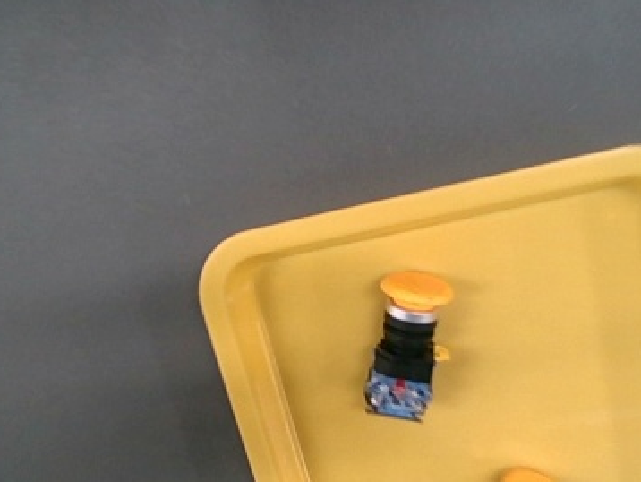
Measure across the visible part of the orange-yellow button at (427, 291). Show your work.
Actual size ≈ 3.6 cm
Endpoints: (384, 291), (452, 291)
Size in the image = 452 − 384 = 68 px
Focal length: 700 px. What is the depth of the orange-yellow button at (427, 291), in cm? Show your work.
Depth = focal length × actual size ÷ size in the image = 700 × 3.6 ÷ 68 = 37.1 cm
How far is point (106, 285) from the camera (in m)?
0.432
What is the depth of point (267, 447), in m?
0.416
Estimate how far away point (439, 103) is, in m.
0.365
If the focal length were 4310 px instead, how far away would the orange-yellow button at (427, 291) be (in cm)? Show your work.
Depth = focal length × actual size ÷ size in the image = 4310 × 3.6 ÷ 68 = 228.2 cm
